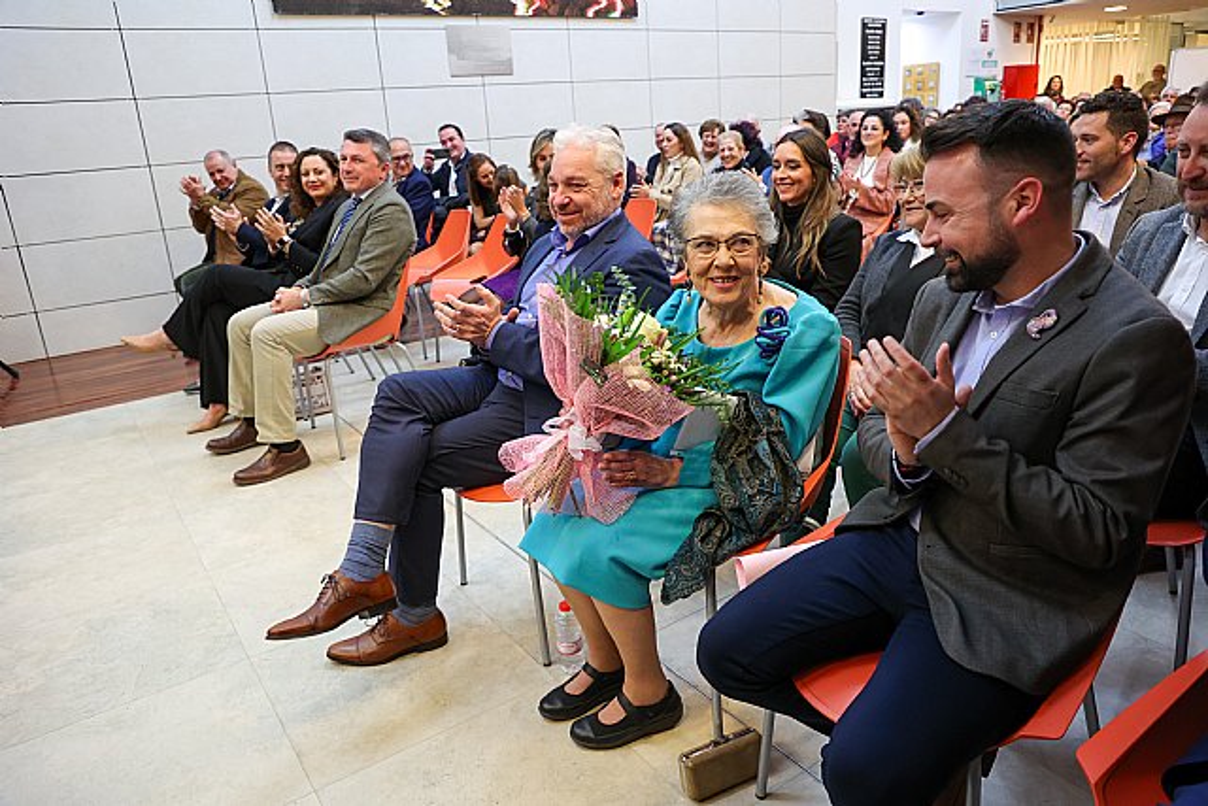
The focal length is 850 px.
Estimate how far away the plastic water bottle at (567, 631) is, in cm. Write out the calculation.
Opposite edges: (560, 601), (573, 669)
Actual size ~ 20.1 cm
Apparent size = sqrt((573 - 560)**2 + (669 - 601)**2) = 69 px
Depth = focal length * actual size / apparent size = 850 * 20.1 / 69 = 247.6 cm
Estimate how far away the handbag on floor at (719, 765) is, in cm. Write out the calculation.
Opposite edges: (681, 781), (760, 747)
Actual size ~ 19.4 cm
Apparent size = sqrt((760 - 681)**2 + (781 - 747)**2) = 86 px
Depth = focal length * actual size / apparent size = 850 * 19.4 / 86 = 191.7 cm
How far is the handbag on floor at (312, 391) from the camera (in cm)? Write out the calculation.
Opposite edges: (309, 363), (315, 416)
Actual size ~ 28.1 cm
Apparent size = sqrt((315 - 309)**2 + (416 - 363)**2) = 53 px
Depth = focal length * actual size / apparent size = 850 * 28.1 / 53 = 450.7 cm
